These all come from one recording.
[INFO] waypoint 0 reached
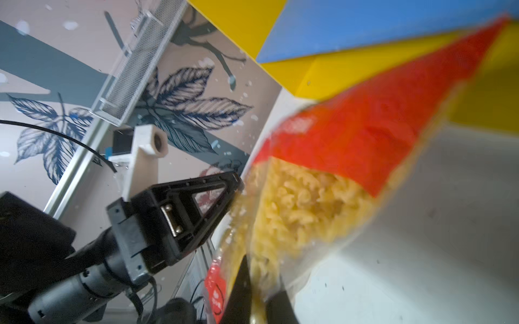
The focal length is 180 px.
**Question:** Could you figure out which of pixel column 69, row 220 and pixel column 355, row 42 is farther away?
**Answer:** pixel column 69, row 220

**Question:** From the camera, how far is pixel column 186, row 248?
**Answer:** approx. 157 millimetres

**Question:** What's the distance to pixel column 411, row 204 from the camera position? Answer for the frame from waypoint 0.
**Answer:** approx. 207 millimetres

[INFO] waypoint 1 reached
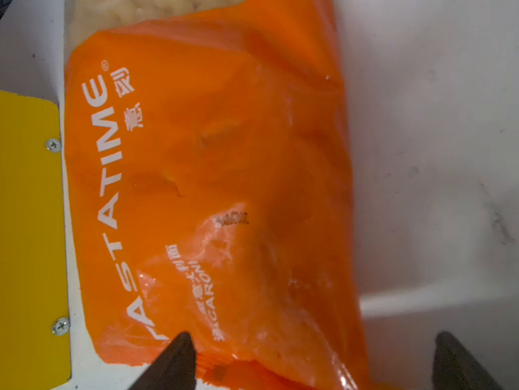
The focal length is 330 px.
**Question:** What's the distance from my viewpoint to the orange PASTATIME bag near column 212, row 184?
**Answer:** approx. 128 millimetres

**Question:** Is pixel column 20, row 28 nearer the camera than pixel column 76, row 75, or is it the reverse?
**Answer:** pixel column 76, row 75

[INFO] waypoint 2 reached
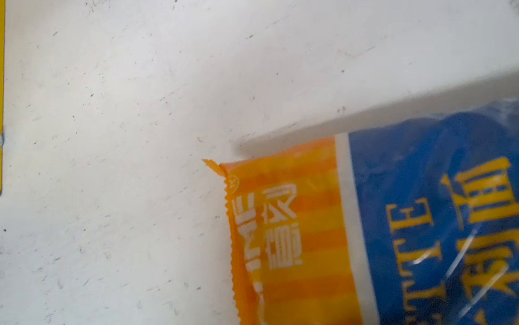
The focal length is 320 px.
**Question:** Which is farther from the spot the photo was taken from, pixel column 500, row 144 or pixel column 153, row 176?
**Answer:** pixel column 153, row 176

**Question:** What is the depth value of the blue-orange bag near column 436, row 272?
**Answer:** approx. 87 millimetres

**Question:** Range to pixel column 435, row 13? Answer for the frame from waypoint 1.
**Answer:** approx. 114 millimetres

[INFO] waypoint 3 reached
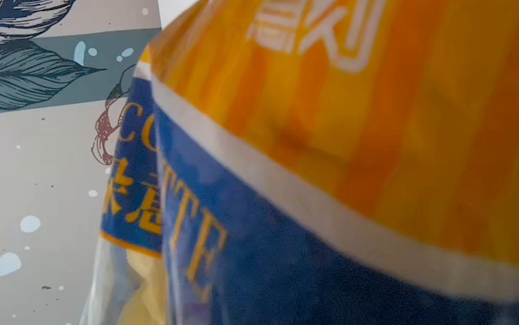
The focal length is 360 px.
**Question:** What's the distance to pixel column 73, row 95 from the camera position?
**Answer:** approx. 520 millimetres

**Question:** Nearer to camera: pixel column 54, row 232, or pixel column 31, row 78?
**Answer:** pixel column 31, row 78

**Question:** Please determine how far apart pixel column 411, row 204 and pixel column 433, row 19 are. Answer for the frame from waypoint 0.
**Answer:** approx. 170 millimetres

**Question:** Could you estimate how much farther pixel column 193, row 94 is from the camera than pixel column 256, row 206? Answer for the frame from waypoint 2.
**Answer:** approx. 56 millimetres

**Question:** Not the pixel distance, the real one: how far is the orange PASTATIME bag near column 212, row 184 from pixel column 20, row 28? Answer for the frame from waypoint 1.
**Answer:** approx. 352 millimetres

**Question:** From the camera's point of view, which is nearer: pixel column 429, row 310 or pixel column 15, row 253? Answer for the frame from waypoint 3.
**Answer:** pixel column 429, row 310

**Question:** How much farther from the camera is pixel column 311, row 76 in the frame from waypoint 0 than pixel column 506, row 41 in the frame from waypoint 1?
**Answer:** 349 millimetres

